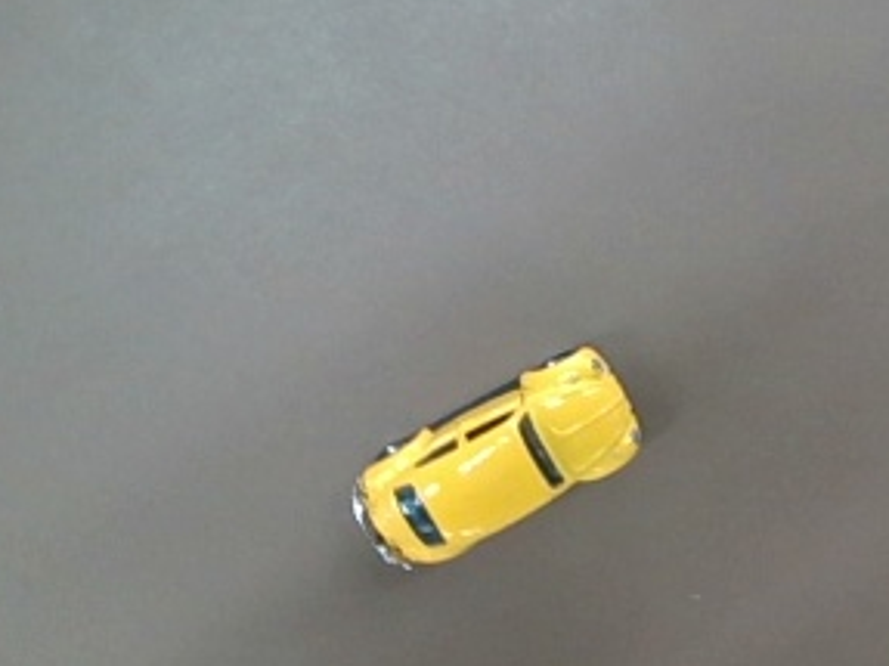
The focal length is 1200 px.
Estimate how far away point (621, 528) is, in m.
0.479
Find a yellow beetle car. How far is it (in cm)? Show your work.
Location: (556, 429)
Edge pixels: (366, 532), (625, 392)
Apparent span = sqrt((625 - 366)**2 + (532 - 392)**2) = 294 px
True span ~ 10.9 cm
Distance = focal length * true span / apparent span = 1200 * 10.9 / 294 = 44.5 cm
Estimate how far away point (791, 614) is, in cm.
49.5
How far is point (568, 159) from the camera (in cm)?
44.8
